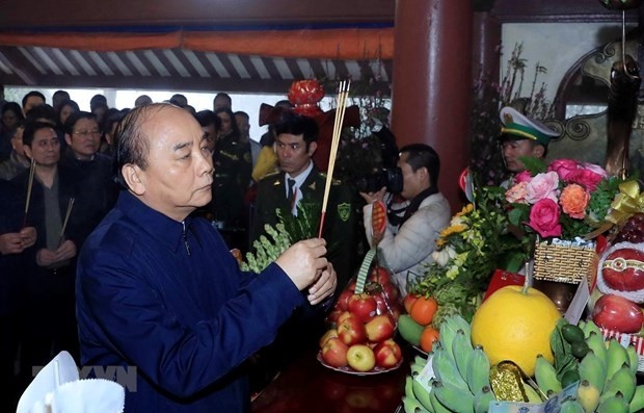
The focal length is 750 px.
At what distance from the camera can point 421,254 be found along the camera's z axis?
290 centimetres

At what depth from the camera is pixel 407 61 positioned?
4.07m

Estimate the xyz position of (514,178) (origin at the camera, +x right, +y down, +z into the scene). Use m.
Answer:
(0.46, -0.07, 1.79)

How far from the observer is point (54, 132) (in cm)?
329

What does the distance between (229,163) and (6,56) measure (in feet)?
13.3

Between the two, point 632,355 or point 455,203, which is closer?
point 632,355

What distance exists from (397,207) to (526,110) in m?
1.72

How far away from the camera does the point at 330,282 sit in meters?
1.49

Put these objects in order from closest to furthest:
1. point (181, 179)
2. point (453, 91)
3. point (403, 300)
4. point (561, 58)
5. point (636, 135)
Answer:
point (181, 179) → point (403, 300) → point (636, 135) → point (453, 91) → point (561, 58)

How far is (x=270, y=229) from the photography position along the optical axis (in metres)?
2.02

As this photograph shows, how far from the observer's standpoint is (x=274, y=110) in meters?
3.54

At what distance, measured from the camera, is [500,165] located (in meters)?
4.48

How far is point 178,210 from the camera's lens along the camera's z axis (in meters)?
1.39

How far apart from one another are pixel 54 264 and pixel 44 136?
0.56 m

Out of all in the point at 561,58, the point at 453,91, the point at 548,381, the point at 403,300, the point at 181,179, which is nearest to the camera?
the point at 548,381

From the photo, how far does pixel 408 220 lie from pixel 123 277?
6.01ft

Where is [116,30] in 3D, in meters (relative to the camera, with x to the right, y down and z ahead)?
(-1.93, -1.65, 7.09)

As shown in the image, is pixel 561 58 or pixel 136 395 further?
pixel 561 58

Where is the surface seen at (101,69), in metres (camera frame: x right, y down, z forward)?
(-2.33, -1.45, 7.97)

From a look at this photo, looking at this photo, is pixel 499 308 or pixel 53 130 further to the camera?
pixel 53 130

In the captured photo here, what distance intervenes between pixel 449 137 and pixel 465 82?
32 centimetres

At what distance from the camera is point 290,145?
11.2 feet

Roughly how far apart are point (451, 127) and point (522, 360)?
2953 millimetres
